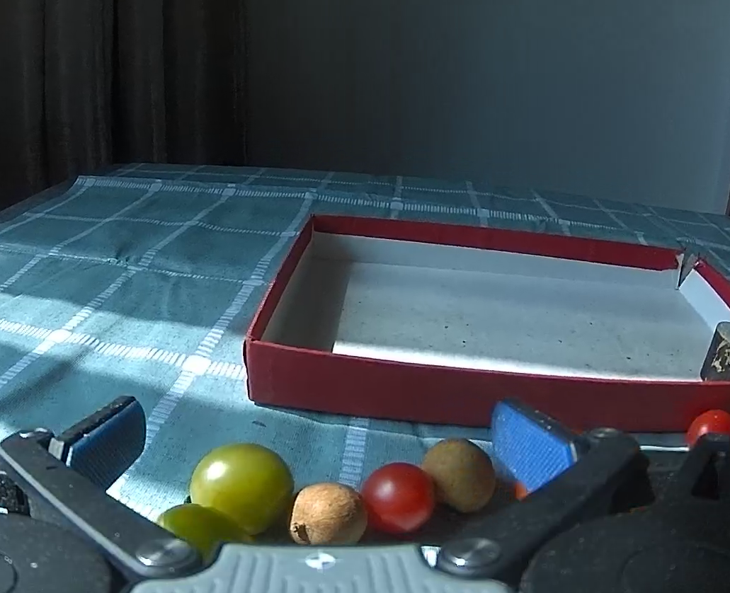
[request] What's farther from the viewpoint: the shallow red box at (377,383) or point (608,318)?
[reply] point (608,318)
[request] How far does the cherry tomato at (399,497) lie from the point of view of this shot in millimeters? Roughly is fine. Digits only.
[reply] 170
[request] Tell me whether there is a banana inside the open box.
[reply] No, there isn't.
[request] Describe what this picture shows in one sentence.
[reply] A gripper with blue-padded fingers is in front of some small round red, green and brown items and a shallow red box with a white interior, on a teal checked tablecloth.
[request] Need the closer of point (127,204) and point (194,497) to the camera.
[reply] point (194,497)
[request] What's the camera's distance to point (520,74) in millimeters? Roughly is fine. Digits only.
[reply] 1071
